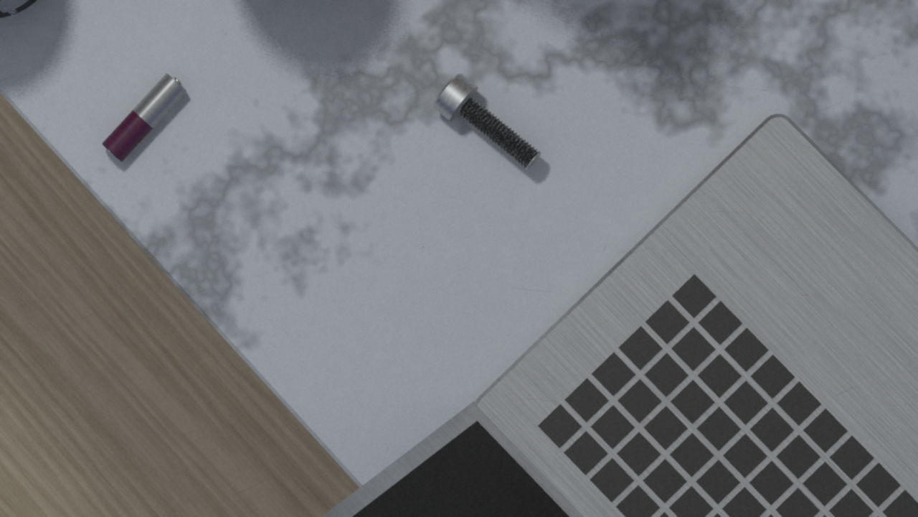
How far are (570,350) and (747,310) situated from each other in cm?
9.2

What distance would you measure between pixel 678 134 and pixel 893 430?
0.19 meters

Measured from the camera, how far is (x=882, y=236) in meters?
1.84

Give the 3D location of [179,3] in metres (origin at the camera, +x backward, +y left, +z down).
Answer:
(-1.889, 0.146, -0.133)

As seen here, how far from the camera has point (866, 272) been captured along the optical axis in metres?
1.84

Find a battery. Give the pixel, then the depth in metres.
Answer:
[144, 117], 1.870 metres

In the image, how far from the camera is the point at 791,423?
1.83 meters

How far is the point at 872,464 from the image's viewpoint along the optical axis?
72.02 inches

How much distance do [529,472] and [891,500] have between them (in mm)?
183

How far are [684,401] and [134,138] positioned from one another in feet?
1.03

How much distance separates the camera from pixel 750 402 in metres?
1.84

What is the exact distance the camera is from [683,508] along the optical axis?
6.016ft

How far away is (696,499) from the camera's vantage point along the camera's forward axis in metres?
1.83

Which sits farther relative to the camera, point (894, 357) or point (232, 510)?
point (232, 510)

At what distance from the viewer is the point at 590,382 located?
1.84 metres

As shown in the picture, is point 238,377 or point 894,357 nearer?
point 894,357

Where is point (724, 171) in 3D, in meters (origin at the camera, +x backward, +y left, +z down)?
(-1.848, -0.135, -0.044)

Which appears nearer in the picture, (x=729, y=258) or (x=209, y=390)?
(x=729, y=258)
